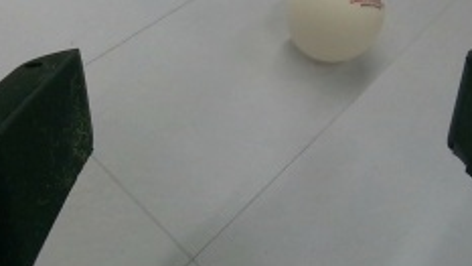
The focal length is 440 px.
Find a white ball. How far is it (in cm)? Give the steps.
Position in the image: (337, 15)
Edge pixels: (288, 13), (383, 13)
Size in the image = 383 - 288 = 95 px
Physical size ≈ 3.6 cm
Depth = focal length × physical size / size in the image = 440 × 3.6 / 95 = 16.7 cm
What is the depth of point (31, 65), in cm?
8.8
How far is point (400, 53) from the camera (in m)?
0.196
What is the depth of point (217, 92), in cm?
17.7
